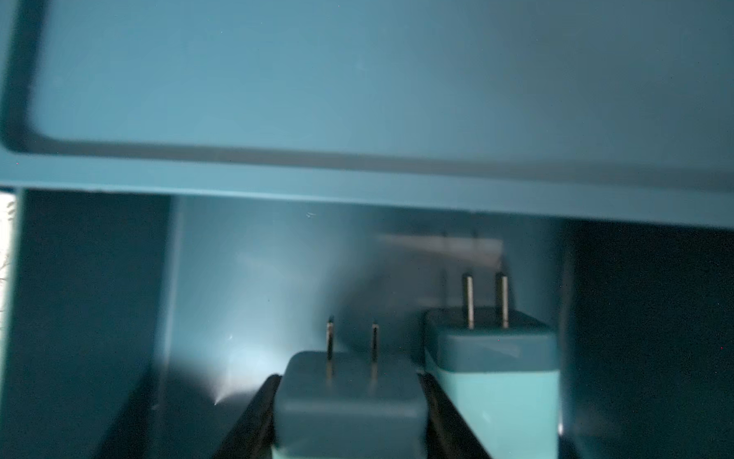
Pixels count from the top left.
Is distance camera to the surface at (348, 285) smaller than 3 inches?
nope

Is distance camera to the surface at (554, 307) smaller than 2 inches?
nope

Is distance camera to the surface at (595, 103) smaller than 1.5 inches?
nope

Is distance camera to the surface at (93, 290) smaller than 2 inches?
nope

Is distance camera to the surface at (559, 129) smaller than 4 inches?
yep

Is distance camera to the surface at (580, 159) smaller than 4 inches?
yep

